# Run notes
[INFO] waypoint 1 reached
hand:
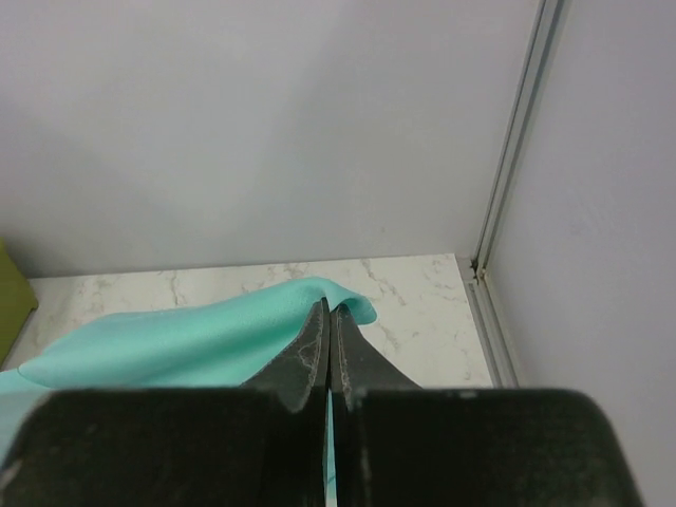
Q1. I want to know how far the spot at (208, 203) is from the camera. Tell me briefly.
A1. Roughly 79.7 cm from the viewpoint.

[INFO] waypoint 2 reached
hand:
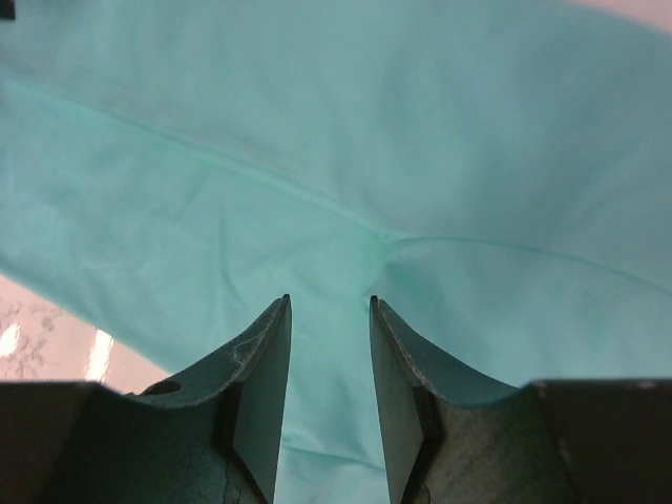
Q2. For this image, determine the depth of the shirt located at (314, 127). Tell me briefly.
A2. 23.7 cm.

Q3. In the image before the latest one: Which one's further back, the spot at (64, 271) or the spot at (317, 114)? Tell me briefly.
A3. Looks like the spot at (64, 271).

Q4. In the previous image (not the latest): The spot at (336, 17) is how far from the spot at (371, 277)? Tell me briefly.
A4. Around 49.1 cm.

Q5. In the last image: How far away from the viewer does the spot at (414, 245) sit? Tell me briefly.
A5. Its depth is about 23.9 cm.

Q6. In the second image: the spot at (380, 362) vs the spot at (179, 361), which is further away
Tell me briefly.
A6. The spot at (179, 361).

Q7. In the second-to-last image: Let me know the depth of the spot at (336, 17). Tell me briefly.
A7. Around 56.9 cm.

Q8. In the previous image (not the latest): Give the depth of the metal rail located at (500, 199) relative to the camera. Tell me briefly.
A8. Somewhere near 77.1 cm.

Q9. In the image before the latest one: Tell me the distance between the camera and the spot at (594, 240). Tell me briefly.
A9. I'd say 51.0 cm.

